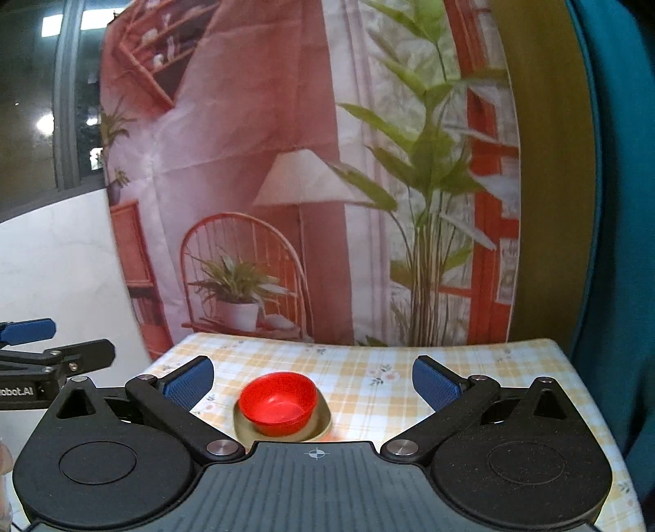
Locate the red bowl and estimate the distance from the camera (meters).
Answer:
(279, 402), 0.473 meters

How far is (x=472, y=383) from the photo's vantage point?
8.5cm

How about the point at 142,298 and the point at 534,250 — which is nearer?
the point at 534,250

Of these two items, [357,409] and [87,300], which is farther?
[87,300]

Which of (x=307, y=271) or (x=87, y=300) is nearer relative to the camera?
(x=307, y=271)

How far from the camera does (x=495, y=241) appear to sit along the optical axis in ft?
1.915

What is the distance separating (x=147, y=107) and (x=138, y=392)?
3.214 feet

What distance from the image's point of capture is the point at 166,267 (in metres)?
0.904

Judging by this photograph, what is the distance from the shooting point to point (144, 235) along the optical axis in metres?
0.885

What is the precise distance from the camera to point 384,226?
657mm

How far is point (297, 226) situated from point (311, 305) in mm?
210

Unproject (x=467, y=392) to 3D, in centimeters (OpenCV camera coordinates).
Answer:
(4.4, 3.1, 7.8)

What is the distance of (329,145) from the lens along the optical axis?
620 mm

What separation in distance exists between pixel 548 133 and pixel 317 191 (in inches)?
22.05

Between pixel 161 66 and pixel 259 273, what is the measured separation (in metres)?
0.715

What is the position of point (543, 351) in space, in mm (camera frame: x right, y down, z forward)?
(511, 149, 542)

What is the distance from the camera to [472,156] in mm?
537

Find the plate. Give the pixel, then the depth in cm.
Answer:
(324, 418), 45.1 cm
